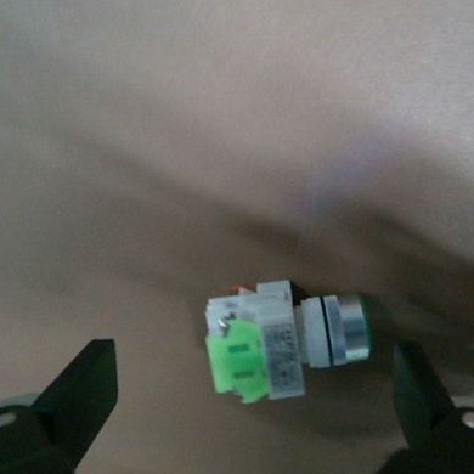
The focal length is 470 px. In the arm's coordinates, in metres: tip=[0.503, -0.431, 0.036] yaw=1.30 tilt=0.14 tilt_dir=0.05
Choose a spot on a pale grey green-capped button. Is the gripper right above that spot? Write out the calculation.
Pale grey green-capped button: pixel (283, 343)
Spot straight below the gripper: (258, 349)
Offset right in the image: about 0.010 m
Offset up in the image: about 0.002 m
Image right, in the arm's axes = (cos(yaw), sin(yaw)) = (cos(1.30), sin(1.30)) = (0.267, 0.964)
Image up, in the arm's axes = (-sin(yaw), cos(yaw)) = (-0.964, 0.267)
Move = offset right * image right + offset up * image up = 0.010 * (0.267, 0.964) + 0.002 * (-0.964, 0.267) = (0.001, 0.010) m
New position = tip + move = (0.503, -0.431) + (0.001, 0.010) = (0.504, -0.421) m
Distance to move = sqrt(0.001^2 + 0.010^2) = 0.010 m
Lined up (within 0.02 m)? 0.010 < 0.02, so yes
